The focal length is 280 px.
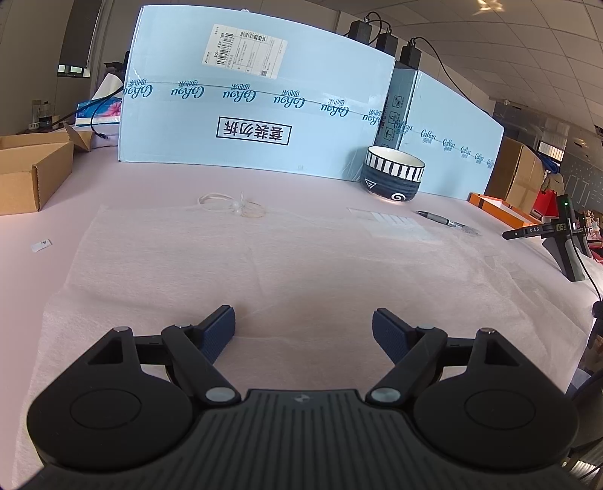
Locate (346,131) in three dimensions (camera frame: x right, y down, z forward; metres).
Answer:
(0.085, -0.219, 0.507)

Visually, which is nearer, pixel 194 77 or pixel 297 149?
pixel 194 77

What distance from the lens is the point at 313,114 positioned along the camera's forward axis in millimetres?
472

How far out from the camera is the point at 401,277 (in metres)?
0.256

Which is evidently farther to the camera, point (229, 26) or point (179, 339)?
point (229, 26)

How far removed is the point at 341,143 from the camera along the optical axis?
517mm

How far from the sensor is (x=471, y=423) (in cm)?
4.5

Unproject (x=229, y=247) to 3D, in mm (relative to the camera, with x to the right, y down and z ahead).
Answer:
(-63, 2, 238)

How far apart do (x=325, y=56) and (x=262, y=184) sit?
26.1 cm

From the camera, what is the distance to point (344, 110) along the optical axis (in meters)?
0.484

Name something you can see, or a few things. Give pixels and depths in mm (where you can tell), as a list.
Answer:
- pen (441, 220): 456 mm
- striped bowl (393, 176): 454 mm
- shopping bag (301, 264): 239 mm
- cardboard box (25, 176)

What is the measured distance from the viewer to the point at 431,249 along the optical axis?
1.103 ft

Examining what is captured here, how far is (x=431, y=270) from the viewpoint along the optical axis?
282 millimetres

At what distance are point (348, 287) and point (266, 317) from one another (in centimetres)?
7.8

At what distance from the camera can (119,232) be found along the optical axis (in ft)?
0.706

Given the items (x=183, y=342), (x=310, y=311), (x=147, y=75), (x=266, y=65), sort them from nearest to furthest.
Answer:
(x=183, y=342) → (x=310, y=311) → (x=147, y=75) → (x=266, y=65)

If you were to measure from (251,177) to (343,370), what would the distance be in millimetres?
360

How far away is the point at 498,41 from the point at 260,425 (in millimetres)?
4459
